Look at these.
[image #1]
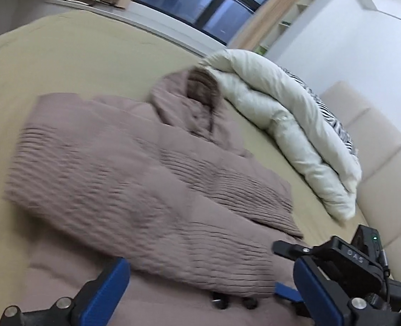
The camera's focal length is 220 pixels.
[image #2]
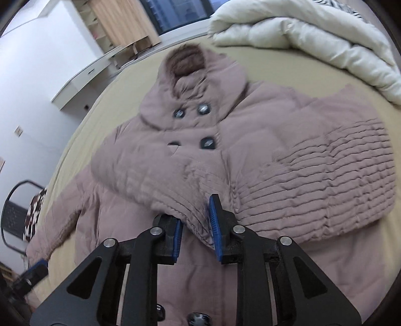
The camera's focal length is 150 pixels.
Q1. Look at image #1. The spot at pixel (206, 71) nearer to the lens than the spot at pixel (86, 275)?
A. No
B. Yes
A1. A

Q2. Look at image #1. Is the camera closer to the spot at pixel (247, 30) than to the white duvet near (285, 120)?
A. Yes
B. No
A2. B

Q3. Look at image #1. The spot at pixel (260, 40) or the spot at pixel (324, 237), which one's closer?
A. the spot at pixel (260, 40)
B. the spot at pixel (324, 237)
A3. B

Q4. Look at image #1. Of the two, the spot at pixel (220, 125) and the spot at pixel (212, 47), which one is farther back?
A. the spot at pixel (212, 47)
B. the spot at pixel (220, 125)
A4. A

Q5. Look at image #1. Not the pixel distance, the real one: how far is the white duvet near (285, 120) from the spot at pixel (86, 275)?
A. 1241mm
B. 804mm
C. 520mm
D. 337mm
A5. B

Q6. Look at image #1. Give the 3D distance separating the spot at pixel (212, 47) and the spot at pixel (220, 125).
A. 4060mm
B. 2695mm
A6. B

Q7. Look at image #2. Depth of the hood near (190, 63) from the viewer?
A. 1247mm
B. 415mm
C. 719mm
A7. B

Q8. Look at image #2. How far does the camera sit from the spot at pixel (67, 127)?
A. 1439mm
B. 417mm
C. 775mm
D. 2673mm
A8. A

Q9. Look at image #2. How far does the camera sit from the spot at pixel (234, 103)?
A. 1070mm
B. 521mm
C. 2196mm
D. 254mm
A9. D

